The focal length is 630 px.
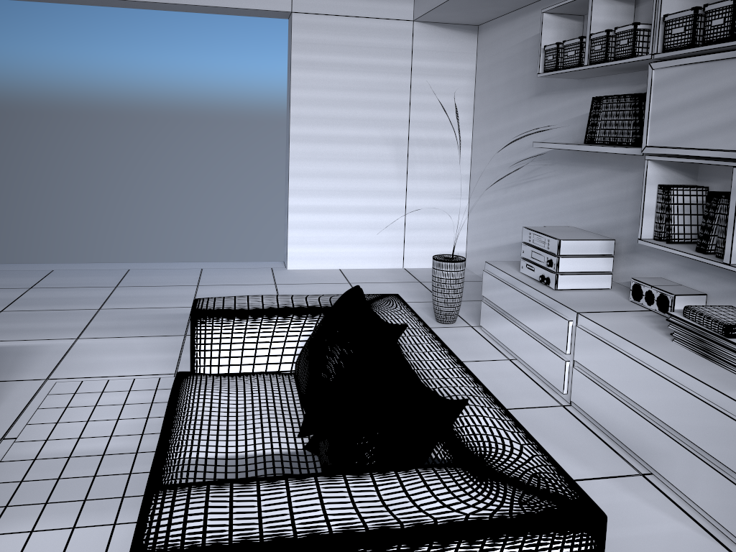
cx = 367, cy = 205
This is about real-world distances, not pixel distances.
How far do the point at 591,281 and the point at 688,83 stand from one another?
1.19 metres

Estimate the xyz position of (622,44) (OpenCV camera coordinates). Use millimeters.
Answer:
(1234, -778, 3067)

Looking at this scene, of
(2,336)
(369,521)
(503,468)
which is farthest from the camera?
(2,336)

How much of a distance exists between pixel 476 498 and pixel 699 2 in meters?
2.52

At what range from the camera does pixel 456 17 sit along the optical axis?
5.34m

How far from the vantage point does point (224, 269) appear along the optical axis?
553 cm

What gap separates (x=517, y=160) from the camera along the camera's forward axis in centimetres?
488

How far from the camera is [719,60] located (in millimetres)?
2417

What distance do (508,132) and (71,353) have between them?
3453 millimetres

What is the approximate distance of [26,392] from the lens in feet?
9.61

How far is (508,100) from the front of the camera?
16.6 ft

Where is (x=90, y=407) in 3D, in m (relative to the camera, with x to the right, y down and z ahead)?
(-1.22, 0.89, 2.79)

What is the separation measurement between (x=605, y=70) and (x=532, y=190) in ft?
4.40

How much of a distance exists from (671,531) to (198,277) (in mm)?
3983

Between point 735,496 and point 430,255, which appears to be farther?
point 430,255

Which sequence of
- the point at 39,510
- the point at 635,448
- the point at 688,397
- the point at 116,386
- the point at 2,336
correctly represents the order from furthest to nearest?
the point at 2,336 → the point at 116,386 → the point at 635,448 → the point at 688,397 → the point at 39,510

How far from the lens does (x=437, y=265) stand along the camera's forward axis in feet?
13.5

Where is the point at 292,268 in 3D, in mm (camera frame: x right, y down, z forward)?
(-668, 559, 5632)

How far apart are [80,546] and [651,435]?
6.52ft

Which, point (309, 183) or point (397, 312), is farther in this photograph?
point (309, 183)

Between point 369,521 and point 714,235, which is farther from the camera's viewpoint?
point 714,235

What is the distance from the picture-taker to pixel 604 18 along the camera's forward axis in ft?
11.1

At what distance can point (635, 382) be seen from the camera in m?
2.48
